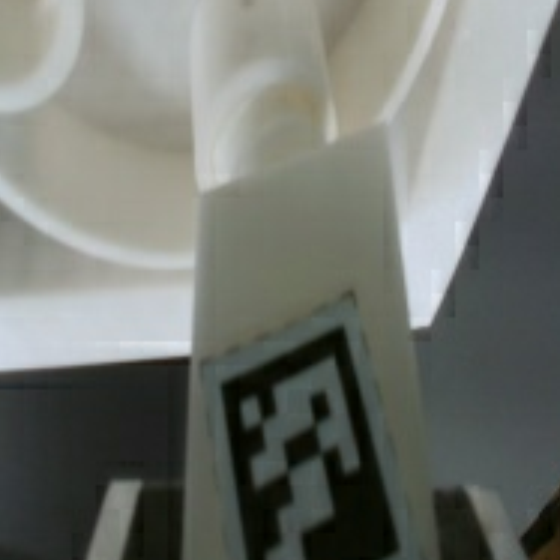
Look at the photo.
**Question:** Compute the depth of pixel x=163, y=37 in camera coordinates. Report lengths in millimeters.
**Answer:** Estimated at 115 mm.

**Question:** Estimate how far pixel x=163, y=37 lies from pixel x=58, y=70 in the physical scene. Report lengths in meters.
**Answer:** Around 0.030 m, point to point.

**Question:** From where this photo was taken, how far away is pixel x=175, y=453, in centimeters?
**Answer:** 23.7 cm from the camera.

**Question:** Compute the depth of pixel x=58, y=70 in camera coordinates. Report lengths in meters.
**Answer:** 0.090 m or so.

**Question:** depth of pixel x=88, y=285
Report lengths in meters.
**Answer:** I'd estimate 0.124 m.

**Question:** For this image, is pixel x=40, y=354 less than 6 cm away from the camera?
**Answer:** No

